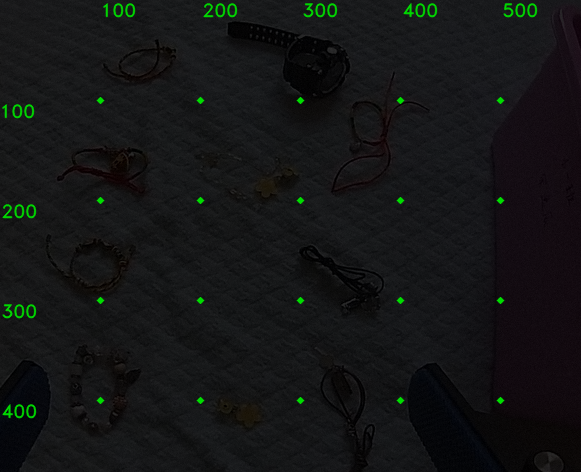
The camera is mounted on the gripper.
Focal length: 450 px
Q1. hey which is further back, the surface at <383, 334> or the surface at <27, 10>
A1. The surface at <27, 10>.

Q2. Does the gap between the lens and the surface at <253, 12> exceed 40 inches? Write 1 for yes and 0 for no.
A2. 0

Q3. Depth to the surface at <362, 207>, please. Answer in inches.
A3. 16.0 inches.

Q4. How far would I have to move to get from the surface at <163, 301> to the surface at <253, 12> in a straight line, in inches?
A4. 13.1 inches.

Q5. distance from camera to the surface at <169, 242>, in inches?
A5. 14.6 inches.

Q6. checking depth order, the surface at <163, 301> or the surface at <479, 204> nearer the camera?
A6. The surface at <163, 301>.

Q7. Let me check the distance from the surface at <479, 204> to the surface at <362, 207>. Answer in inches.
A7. 5.1 inches.

